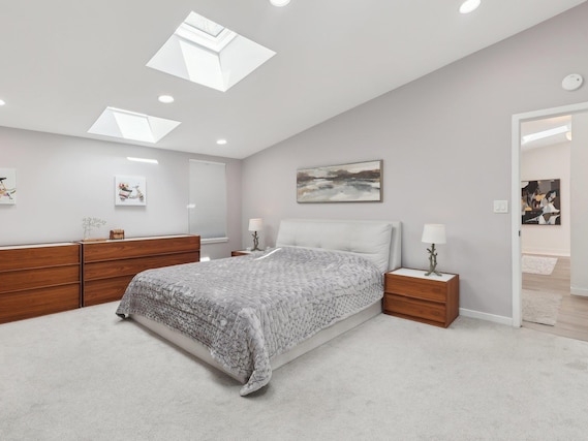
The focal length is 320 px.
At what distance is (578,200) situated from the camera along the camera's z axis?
3.98 meters

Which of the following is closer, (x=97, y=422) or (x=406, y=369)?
(x=97, y=422)

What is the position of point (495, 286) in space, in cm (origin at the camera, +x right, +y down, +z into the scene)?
(205, 67, 314)

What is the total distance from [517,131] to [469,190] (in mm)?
688

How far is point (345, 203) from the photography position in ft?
14.4

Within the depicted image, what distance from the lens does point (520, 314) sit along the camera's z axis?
300 cm

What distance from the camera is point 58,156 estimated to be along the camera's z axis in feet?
13.3

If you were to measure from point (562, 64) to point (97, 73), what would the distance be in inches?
161

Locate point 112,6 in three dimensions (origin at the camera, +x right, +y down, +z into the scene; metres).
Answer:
(-1.16, -1.37, 2.07)

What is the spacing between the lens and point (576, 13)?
268 centimetres

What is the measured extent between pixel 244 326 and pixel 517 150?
2964 mm

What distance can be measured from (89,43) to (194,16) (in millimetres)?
911

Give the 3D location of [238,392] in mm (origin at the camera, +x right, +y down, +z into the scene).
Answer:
(-355, 1108, 2045)

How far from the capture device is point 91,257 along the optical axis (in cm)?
395

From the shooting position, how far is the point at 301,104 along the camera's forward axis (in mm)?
3919

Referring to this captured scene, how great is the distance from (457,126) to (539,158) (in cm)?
568

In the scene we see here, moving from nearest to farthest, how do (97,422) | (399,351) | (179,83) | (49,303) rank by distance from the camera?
(97,422)
(399,351)
(179,83)
(49,303)

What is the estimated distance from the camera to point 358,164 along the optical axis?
4.17 m

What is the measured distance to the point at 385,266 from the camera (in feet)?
11.8

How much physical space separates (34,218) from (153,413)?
10.8 feet

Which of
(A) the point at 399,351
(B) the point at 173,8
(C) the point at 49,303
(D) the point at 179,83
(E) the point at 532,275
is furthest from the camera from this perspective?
(E) the point at 532,275

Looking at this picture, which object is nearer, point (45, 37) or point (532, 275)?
point (45, 37)

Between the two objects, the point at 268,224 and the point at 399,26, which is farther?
the point at 268,224
